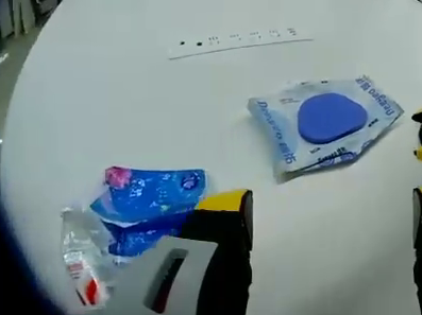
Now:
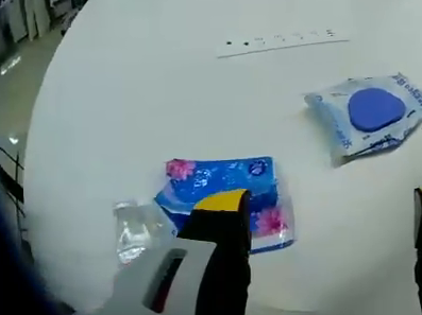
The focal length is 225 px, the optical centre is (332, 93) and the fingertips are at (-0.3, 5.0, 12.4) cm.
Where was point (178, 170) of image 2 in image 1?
[116, 178]
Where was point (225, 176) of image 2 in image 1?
[159, 188]
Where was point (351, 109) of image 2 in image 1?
[300, 118]
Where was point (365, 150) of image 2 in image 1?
[311, 165]
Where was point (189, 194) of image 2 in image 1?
[125, 204]
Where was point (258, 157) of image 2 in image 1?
[192, 169]
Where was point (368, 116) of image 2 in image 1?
[320, 125]
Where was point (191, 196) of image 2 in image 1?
[127, 206]
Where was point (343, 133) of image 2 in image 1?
[288, 145]
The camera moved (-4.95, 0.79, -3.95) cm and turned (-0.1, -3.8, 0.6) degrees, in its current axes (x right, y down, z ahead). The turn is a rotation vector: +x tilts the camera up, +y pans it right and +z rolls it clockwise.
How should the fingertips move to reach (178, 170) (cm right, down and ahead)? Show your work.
In image 1: (116, 178)
Lens distortion: too large to triangulate
Estimated depth ≈ 19.3 cm
Right of the camera ≈ -17.0 cm
Down from the camera ≈ 8.5 cm
From the fingertips = (right, down, depth) - fingertips = (-17.0, 8.5, 19.3) - (-0.3, 5.0, 12.4) = (-16.7, 3.5, 6.9) cm
Between the fingers? no
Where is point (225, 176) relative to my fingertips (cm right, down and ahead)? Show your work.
In image 1: (159, 188)
Lens distortion: too large to triangulate
Estimated depth ≈ 21.4 cm
Right of the camera ≈ -11.7 cm
Down from the camera ≈ 9.1 cm
From the fingertips = (right, down, depth) - fingertips = (-11.7, 9.1, 21.4) - (-0.3, 5.0, 12.4) = (-11.4, 4.1, 9.0) cm
Between the fingers? no
